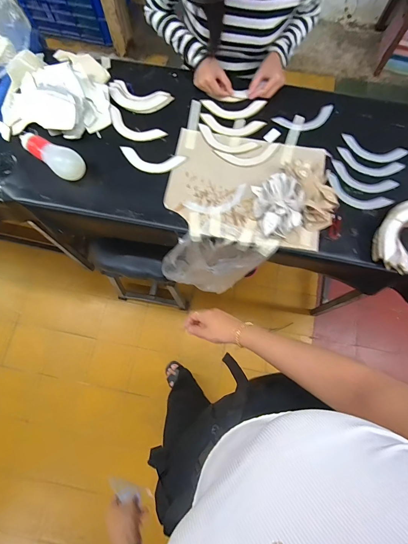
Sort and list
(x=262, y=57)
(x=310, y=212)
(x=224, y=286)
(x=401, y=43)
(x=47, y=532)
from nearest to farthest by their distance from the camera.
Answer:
(x=310, y=212) < (x=262, y=57) < (x=224, y=286) < (x=47, y=532) < (x=401, y=43)

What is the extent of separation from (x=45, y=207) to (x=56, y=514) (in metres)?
1.228

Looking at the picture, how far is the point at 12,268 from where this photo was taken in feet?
4.731

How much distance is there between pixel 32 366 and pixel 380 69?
251.2 cm

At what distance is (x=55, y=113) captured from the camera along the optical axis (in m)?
0.759

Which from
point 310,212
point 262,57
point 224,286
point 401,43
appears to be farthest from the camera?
point 401,43

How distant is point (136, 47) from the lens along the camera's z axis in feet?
6.275

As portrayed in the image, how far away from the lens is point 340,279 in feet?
2.550

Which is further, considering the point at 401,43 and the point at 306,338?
the point at 401,43

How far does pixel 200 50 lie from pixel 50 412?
4.814ft

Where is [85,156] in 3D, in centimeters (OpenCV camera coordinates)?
(-31.0, -30.4, 77.3)

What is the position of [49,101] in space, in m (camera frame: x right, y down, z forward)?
(-0.401, -0.441, 0.765)

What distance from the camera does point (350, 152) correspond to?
2.542 ft

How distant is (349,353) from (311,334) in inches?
7.22

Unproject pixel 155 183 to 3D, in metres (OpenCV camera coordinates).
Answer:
(-0.122, -0.223, 0.745)

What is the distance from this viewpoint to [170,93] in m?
0.824

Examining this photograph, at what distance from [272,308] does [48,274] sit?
1.112 meters

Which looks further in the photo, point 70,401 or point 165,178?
point 70,401

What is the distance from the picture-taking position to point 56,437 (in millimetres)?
1256

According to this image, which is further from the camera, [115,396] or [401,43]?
[401,43]

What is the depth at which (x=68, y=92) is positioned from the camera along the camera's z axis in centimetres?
75.1

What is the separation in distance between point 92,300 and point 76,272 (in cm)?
15.5

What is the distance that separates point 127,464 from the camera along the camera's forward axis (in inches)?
49.27
